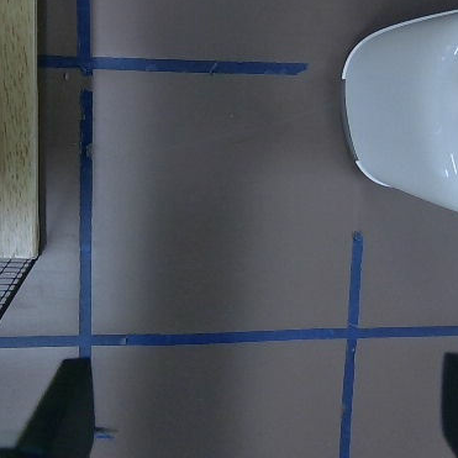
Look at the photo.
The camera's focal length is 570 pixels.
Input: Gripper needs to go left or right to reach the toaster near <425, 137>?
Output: Right
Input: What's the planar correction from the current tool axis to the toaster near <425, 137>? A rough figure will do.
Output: Right: 4 in, then up: 2 in
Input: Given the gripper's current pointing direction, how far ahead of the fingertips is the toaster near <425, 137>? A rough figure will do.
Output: 8 in
